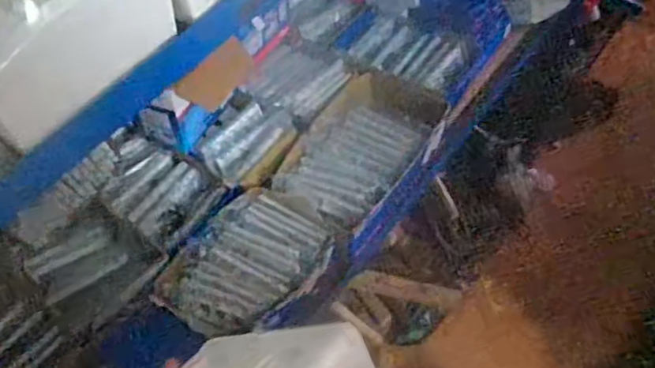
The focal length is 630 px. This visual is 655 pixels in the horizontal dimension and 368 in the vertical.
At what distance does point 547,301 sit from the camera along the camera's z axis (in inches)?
61.92

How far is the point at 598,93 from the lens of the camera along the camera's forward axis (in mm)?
1757

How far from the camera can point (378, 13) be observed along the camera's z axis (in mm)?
1129

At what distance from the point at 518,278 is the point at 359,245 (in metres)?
0.829

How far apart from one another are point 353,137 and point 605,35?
1.138 m

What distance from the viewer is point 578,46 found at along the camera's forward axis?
1.765 meters

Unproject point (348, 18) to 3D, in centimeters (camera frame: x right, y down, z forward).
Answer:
(3.8, -30.0, 114.0)

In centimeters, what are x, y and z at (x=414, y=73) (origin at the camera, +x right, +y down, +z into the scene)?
(14.3, -18.1, 103.4)

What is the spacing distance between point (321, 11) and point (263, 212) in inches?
17.21

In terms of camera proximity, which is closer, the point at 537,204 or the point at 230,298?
the point at 230,298

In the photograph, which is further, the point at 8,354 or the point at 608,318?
the point at 608,318

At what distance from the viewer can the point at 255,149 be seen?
93.1 cm

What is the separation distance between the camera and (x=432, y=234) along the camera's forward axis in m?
1.526

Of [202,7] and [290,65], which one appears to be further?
[290,65]

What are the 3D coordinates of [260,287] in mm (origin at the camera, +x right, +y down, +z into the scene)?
(-88, 134, 816)

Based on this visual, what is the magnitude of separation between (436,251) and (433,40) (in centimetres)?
62.3

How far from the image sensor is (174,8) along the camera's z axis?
383mm

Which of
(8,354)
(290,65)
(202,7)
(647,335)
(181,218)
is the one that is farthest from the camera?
(647,335)

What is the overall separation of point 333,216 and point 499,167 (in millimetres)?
793

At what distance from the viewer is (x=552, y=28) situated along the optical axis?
170.0 cm

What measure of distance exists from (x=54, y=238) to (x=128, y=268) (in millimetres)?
117

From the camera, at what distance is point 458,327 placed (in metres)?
1.635

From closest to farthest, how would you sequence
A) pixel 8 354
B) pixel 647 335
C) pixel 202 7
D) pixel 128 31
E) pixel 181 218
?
pixel 128 31 → pixel 202 7 → pixel 8 354 → pixel 181 218 → pixel 647 335
